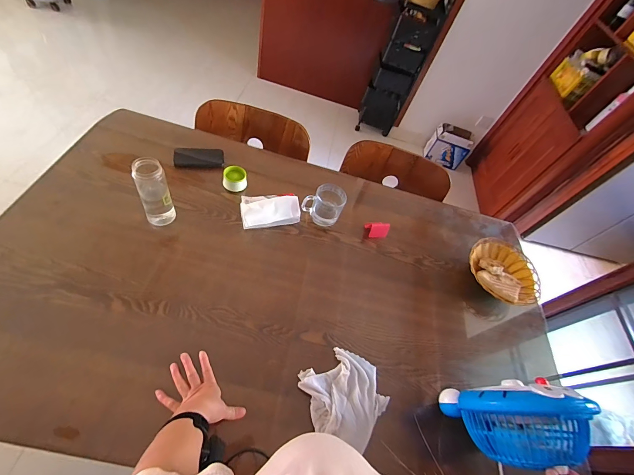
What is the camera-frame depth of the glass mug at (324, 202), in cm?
89.7
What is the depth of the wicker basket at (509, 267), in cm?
91.7
